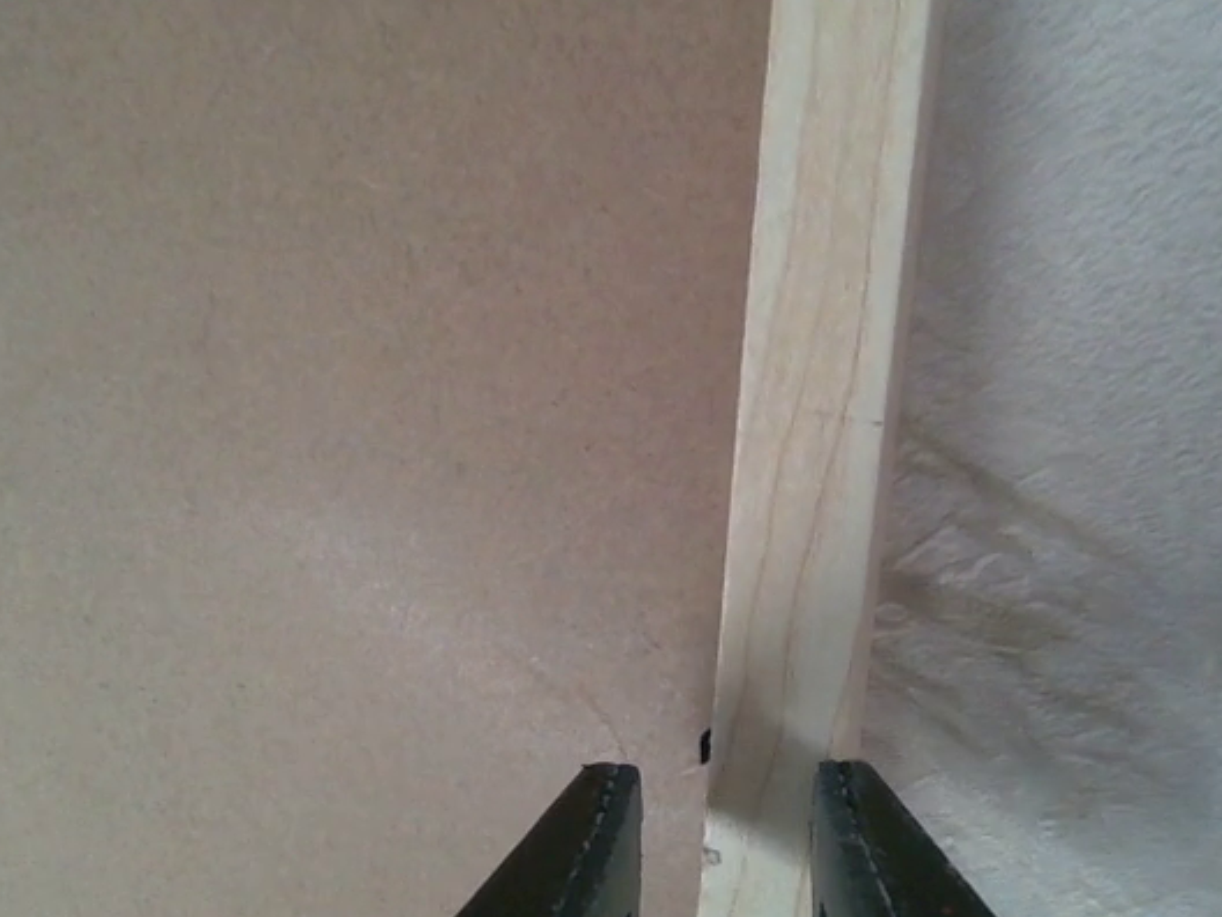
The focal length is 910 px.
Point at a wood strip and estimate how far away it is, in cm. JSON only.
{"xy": [852, 33], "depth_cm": 8.4}
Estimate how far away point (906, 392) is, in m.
0.103
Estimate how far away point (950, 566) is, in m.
0.105
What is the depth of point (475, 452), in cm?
11.9
